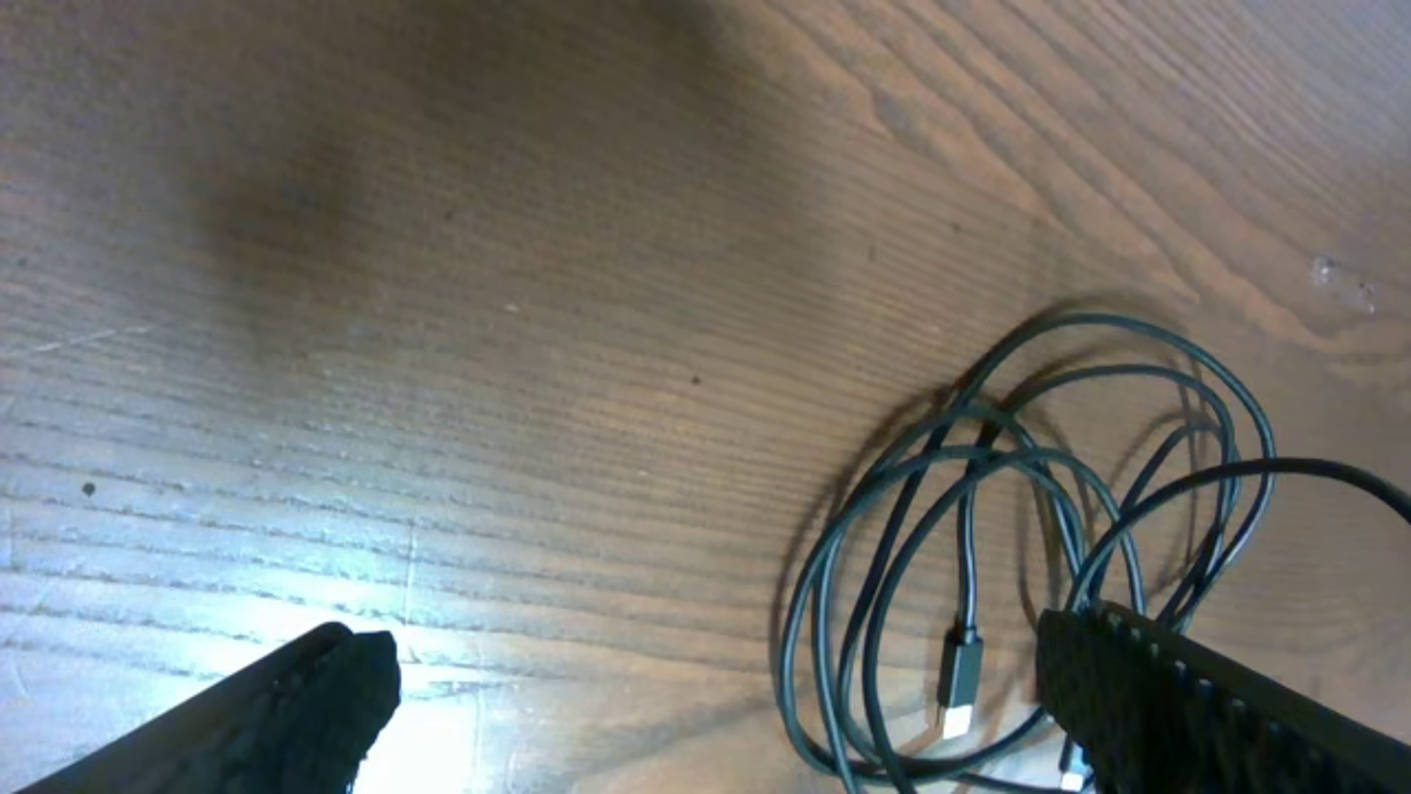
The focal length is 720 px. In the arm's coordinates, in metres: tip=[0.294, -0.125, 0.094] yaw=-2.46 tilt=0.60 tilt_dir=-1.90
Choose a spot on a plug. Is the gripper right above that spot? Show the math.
Plug: at (962, 658)
Where the gripper would land: (504, 474)
Offset right in the picture ~ 0.166 m
Offset up in the picture ~ -0.090 m
Picture right, in the arm's axes = (cos(yaw), sin(yaw)) = (cos(-2.46), sin(-2.46)) = (-0.777, -0.630)
Picture up, in the arm's axes = (-sin(yaw), cos(yaw)) = (0.630, -0.777)
Move = offset right * picture right + offset up * picture up = 0.166 * (-0.777, -0.630) + (-0.090) * (0.630, -0.777) = (-0.186, -0.035) m
Target = tip + move = (0.294, -0.125) + (-0.186, -0.035) = (0.108, -0.160) m
Length of the move = sqrt((-0.186)**2 + (-0.035)**2) = 0.189 m
Lined up (within 0.02 m)? 0.189 >= 0.02, so no
